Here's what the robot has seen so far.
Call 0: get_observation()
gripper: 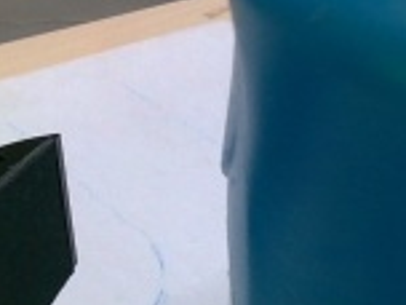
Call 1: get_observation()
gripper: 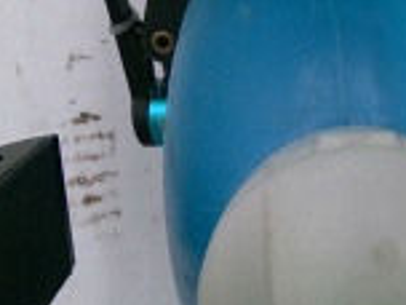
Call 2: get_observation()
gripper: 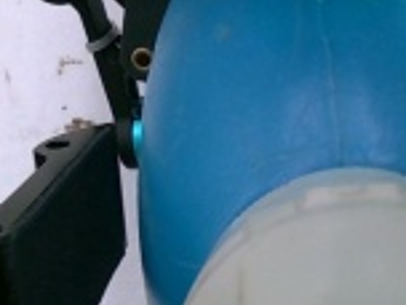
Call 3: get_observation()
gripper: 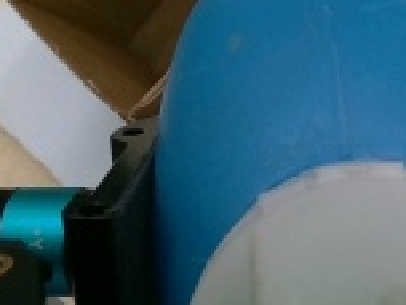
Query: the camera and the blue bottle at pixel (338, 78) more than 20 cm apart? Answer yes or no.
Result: no
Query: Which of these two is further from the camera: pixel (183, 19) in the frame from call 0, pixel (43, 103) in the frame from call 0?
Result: pixel (183, 19) in the frame from call 0
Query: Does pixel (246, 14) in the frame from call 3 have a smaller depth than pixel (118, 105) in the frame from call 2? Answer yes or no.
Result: yes
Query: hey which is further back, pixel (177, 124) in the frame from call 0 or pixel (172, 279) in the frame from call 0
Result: pixel (177, 124) in the frame from call 0
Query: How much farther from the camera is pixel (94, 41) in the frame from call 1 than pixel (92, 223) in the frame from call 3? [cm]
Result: 24.7 cm
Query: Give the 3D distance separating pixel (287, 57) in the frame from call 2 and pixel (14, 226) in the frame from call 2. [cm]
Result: 4.1 cm
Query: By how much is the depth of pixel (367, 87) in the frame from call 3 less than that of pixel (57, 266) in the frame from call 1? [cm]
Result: 2.5 cm
